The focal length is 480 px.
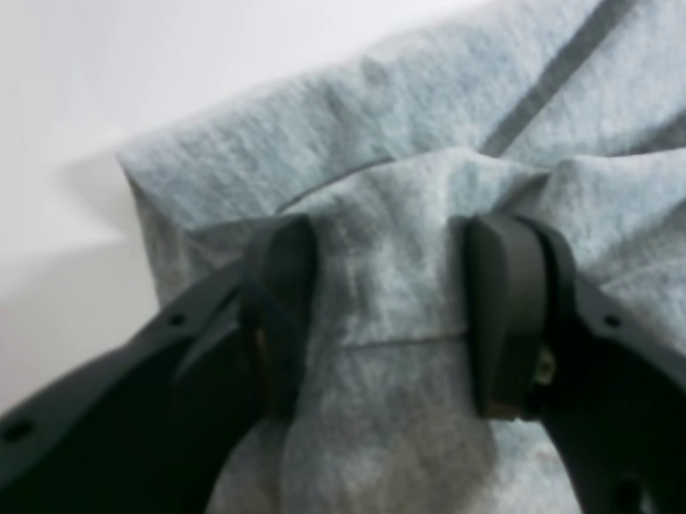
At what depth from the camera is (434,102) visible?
118 mm

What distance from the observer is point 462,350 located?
0.344 feet

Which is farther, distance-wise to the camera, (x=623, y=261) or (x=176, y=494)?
(x=623, y=261)

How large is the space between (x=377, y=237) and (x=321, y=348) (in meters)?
0.028

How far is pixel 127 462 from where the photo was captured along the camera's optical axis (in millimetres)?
69

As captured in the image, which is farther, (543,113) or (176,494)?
(543,113)

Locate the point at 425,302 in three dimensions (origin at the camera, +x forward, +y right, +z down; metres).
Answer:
(0.105, 0.019, 0.010)

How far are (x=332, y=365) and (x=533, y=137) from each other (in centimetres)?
7.6

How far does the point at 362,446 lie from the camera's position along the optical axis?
10.4cm

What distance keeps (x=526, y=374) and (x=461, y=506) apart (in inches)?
1.47

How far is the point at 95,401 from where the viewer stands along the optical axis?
2.52 inches

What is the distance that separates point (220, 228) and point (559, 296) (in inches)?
2.98

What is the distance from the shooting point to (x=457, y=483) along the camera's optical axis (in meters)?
0.103

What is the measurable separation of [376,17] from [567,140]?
6.0cm

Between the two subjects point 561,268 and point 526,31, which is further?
point 526,31

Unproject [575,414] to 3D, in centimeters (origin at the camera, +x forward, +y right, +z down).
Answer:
(8.3, 4.3, 2.9)

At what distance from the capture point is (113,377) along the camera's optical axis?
0.224ft

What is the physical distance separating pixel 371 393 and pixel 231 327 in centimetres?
3.6

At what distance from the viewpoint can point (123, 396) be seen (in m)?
0.068

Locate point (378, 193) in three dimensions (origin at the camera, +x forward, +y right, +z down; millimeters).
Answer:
(109, 8, -15)

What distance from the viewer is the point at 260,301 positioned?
92 mm
